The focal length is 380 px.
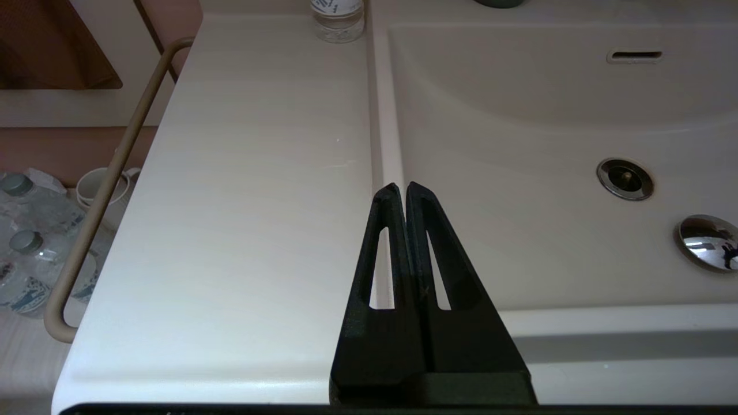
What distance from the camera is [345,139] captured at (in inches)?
14.56

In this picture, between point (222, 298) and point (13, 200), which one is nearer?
point (222, 298)

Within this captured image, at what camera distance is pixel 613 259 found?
383 millimetres

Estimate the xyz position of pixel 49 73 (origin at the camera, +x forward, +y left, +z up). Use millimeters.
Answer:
(503, 438, 190)

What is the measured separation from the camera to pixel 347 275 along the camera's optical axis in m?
0.281

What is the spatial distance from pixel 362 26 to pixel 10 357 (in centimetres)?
68.0

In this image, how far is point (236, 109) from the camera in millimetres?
380

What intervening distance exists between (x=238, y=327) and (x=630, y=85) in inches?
20.32

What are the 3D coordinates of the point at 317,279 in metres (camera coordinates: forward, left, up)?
(0.276, 0.039, -0.050)

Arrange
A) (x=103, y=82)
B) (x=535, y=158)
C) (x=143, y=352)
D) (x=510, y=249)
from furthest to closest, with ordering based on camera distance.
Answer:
1. (x=103, y=82)
2. (x=535, y=158)
3. (x=510, y=249)
4. (x=143, y=352)

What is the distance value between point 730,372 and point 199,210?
41.4 centimetres

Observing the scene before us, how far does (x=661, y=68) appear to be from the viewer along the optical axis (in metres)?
0.443

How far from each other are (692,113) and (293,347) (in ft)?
1.849

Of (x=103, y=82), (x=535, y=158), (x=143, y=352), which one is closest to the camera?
(x=143, y=352)

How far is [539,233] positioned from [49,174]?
87.6 cm

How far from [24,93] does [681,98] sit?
3.024 feet

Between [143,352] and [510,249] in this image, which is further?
[510,249]

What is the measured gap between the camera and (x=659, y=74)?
17.61 inches

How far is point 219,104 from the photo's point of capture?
383mm

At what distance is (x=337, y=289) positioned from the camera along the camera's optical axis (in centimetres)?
27.3

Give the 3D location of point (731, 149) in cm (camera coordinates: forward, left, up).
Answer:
(45.9, -45.2, 7.8)

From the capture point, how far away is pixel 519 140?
46.8 centimetres
